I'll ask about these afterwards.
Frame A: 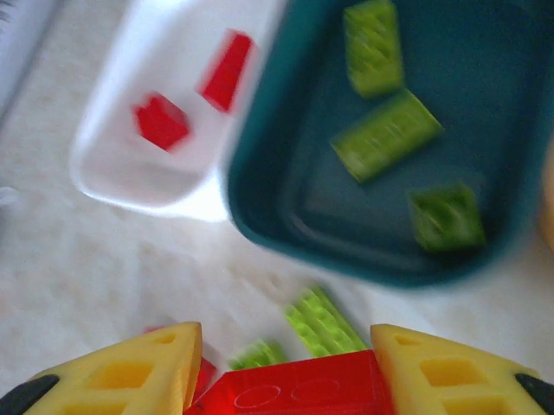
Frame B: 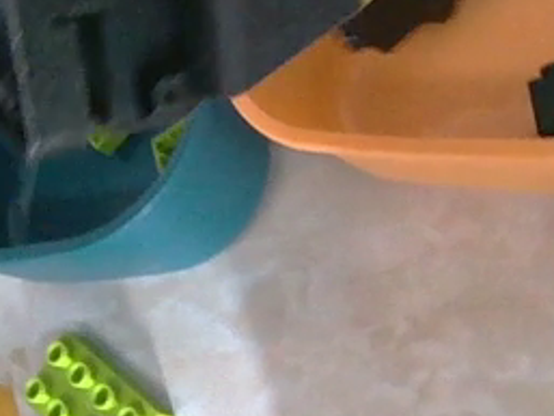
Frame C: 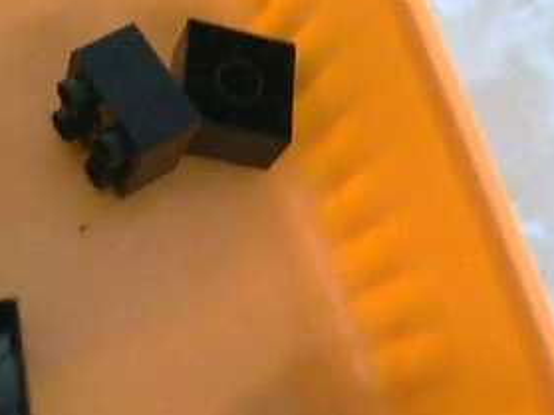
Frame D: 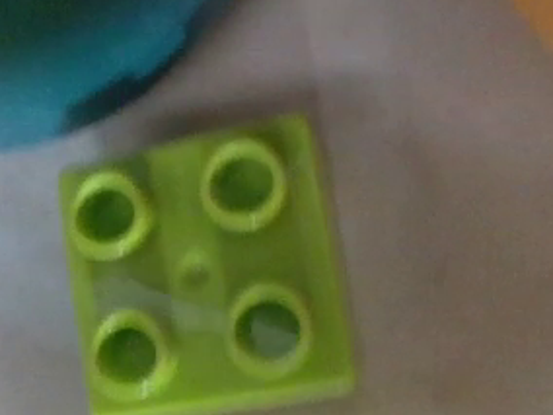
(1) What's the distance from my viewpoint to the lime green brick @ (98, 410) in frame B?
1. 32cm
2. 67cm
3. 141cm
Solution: 1
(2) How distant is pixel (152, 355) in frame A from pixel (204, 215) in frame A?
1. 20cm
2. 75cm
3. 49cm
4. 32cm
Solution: 1
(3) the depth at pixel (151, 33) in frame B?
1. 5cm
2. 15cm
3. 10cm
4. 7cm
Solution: 2
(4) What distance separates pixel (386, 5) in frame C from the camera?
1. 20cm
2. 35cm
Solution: 1
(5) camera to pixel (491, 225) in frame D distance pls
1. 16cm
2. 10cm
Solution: 2
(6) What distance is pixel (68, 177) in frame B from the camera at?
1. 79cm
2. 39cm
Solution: 2
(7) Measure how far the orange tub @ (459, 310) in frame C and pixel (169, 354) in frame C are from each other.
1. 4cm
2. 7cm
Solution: 2
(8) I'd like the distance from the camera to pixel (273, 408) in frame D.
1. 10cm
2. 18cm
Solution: 1
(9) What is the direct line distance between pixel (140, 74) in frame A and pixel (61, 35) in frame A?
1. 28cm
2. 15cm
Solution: 1
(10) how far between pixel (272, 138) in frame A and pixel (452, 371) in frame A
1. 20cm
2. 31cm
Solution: 1
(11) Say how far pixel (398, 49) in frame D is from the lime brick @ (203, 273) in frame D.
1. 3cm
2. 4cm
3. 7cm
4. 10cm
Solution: 2
